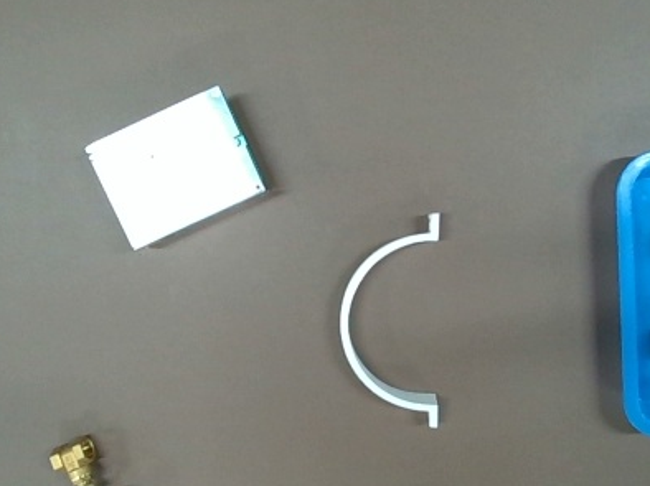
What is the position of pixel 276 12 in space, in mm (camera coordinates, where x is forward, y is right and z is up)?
(592, -43, 207)

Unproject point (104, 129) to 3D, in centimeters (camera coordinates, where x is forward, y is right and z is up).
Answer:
(60.4, -20.3, 10.4)

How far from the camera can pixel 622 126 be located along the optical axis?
1.922ft

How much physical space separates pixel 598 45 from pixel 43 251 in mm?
548

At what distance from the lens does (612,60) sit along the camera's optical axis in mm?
583

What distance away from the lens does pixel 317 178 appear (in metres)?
0.60

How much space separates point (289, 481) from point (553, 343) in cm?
29.0

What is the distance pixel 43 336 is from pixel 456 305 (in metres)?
0.40

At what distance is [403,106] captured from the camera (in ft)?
1.94

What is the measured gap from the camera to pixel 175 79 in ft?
1.97

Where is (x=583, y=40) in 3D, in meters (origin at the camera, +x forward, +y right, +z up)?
(0.583, 0.234, 0.183)

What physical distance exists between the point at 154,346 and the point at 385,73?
33.6 centimetres

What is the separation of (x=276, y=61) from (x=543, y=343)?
1.191 feet

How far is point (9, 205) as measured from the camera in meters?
0.61

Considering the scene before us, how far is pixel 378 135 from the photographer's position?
0.59 meters

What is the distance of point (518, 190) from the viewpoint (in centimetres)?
59.3

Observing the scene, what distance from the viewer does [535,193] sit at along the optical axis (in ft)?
1.94

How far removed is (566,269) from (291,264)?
0.26 meters
